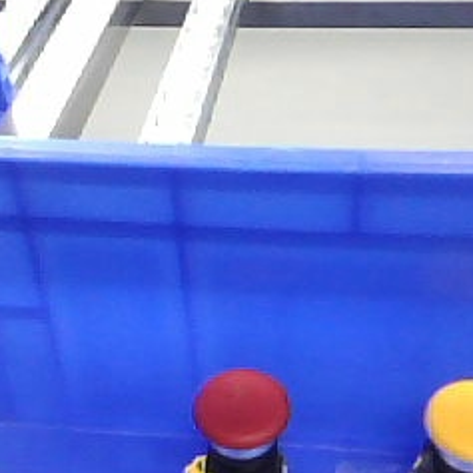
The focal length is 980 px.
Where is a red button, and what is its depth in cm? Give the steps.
Pixel: (240, 408)
Opposite edges: (194, 409), (290, 409)
Apparent size = 290 - 194 = 96 px
Real size: about 3.6 cm
Depth = focal length * real size / apparent size = 980 * 3.6 / 96 = 36.8 cm
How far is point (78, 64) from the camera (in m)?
0.710
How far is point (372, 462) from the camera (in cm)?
43.6
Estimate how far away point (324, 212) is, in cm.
35.9
